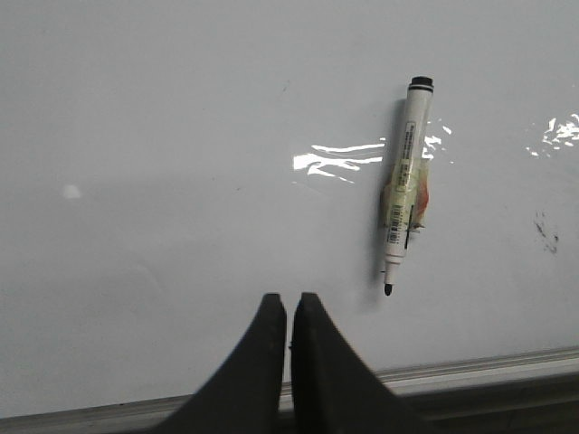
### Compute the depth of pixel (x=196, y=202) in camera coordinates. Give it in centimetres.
29.3 cm

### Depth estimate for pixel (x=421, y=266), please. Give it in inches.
12.1 in

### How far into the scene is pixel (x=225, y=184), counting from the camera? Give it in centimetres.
29.4 cm

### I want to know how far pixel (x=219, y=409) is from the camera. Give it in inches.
2.6 in

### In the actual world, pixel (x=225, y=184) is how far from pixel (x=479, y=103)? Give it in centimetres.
17.8 cm

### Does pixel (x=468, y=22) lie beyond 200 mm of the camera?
Yes

